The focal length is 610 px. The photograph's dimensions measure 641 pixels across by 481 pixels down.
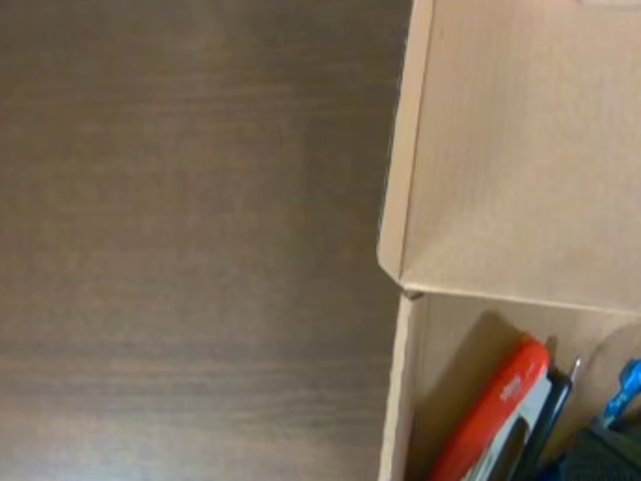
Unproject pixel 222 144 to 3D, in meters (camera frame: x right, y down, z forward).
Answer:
(-0.057, -0.056, 0.350)

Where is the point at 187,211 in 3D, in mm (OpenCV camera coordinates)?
(-79, -17, 353)

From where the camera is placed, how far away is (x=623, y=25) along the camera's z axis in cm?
22.7

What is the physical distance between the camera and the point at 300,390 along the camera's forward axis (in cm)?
33.3

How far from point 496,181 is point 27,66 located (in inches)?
12.51

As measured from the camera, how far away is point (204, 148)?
35.3cm

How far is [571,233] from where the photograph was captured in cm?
21.4

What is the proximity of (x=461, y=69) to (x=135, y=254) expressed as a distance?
220mm

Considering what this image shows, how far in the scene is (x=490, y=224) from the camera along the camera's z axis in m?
0.22

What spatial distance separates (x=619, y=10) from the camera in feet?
0.75

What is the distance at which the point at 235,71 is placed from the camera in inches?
13.80

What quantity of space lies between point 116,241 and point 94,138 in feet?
0.22

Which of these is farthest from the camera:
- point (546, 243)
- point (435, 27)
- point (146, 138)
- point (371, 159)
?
point (146, 138)

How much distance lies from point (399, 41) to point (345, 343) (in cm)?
16.5

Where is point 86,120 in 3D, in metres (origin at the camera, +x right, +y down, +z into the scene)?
(-0.148, -0.076, 0.373)

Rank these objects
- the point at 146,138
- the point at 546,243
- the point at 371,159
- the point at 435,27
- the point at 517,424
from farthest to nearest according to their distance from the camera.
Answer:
the point at 146,138, the point at 371,159, the point at 517,424, the point at 435,27, the point at 546,243

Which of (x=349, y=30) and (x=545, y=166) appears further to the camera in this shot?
(x=349, y=30)

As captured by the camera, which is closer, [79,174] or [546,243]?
[546,243]

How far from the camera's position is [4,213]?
0.38 m

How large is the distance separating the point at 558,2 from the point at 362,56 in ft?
0.40

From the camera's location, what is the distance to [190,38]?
1.175 ft

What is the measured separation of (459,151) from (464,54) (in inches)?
1.54

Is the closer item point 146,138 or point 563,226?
point 563,226
